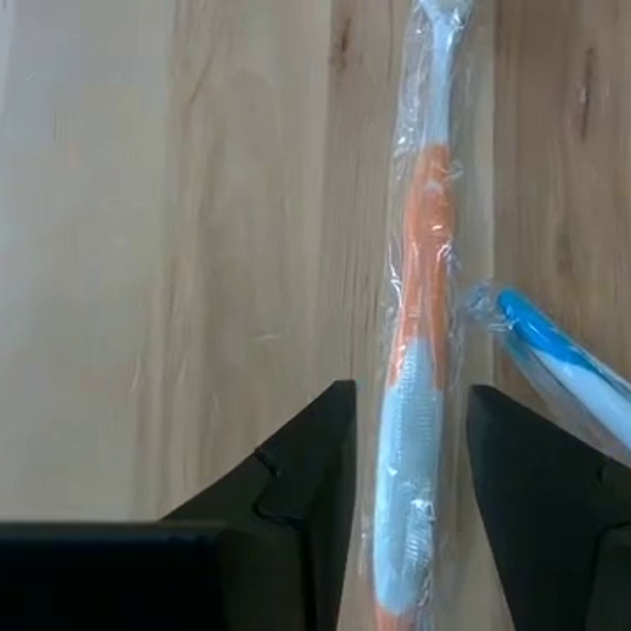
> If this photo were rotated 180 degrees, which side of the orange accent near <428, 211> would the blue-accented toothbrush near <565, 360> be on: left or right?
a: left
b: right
a
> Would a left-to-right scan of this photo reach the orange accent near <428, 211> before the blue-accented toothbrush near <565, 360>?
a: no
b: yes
b
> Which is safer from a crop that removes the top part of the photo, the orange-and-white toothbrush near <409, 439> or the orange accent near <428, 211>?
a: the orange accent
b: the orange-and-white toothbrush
b
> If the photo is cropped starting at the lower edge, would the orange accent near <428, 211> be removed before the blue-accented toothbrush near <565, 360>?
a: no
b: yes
a
